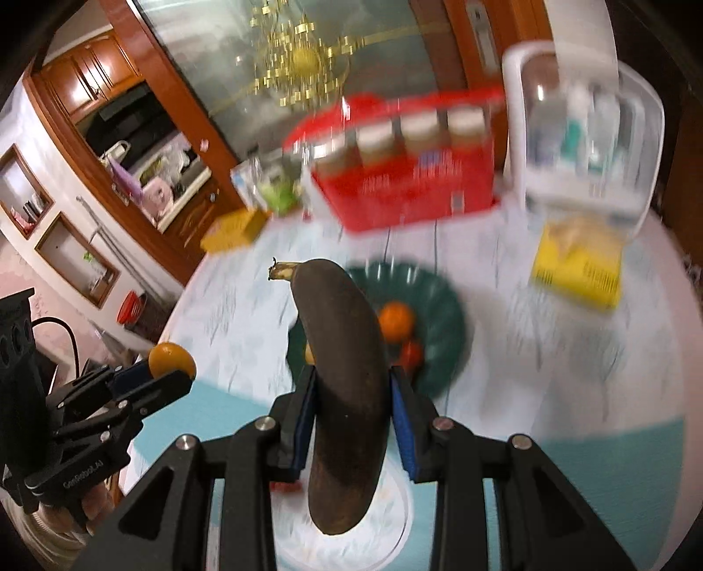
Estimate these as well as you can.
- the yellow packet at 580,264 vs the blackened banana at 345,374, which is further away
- the yellow packet
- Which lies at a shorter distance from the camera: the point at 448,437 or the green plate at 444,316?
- the point at 448,437
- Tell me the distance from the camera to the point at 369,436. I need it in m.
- 0.097 meters
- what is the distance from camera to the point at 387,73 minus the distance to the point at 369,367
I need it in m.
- 0.281 meters
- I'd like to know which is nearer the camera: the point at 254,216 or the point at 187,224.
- the point at 254,216
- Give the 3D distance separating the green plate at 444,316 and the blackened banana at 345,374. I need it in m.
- 0.251 meters
